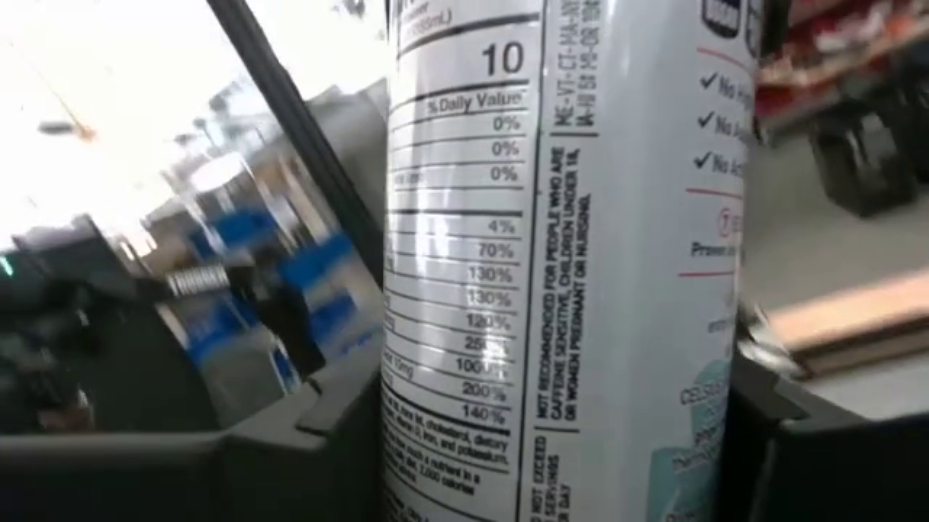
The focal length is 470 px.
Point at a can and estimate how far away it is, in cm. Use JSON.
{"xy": [572, 102], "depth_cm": 5.6}
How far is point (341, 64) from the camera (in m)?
4.00
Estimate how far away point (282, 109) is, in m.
0.60
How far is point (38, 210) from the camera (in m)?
2.59
